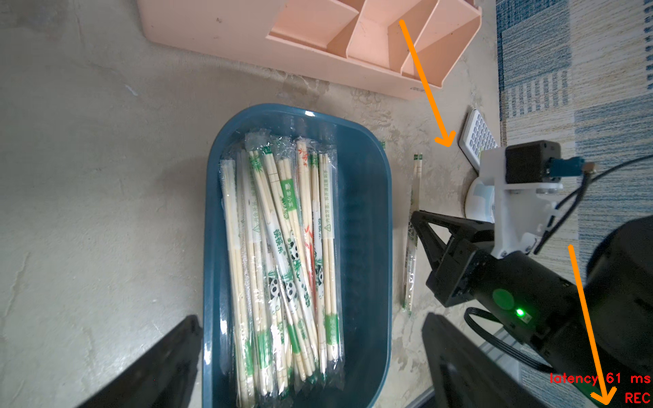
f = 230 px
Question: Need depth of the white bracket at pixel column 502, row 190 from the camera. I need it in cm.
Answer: 19.9

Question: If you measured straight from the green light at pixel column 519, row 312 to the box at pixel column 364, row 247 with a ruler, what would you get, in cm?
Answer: 13.2

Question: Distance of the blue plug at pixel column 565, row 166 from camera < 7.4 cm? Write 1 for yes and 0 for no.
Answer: 0

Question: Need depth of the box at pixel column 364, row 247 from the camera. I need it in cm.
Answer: 24.1

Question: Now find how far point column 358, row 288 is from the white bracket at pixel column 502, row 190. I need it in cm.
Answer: 15.9

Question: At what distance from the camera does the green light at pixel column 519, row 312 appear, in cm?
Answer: 18.2

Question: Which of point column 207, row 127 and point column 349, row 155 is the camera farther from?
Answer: point column 349, row 155

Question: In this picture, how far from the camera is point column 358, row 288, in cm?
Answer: 24.5

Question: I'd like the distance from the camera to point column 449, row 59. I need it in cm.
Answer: 28.7

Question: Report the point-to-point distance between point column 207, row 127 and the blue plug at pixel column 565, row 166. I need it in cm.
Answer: 29.6

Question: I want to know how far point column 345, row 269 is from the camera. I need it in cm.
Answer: 25.8

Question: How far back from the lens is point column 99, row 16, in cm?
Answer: 16.1

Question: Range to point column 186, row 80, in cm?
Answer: 18.8

